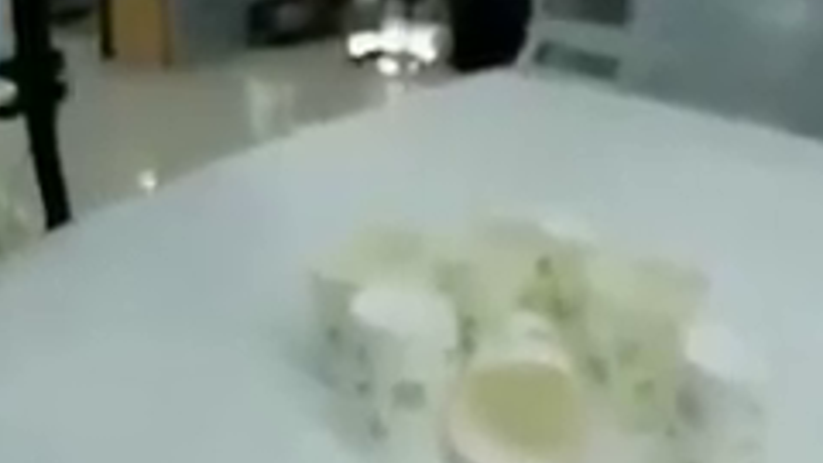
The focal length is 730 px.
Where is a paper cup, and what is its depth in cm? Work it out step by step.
Position in the image: (519, 396)
Edges: (454, 396), (584, 396)
Apparent size = 584 - 454 = 130 px
Actual size ≈ 6.6 cm
Depth = focal length · actual size / apparent size = 730 · 6.6 / 130 = 37.1 cm
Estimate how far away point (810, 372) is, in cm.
48.2
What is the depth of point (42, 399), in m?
0.407
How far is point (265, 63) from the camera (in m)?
5.041
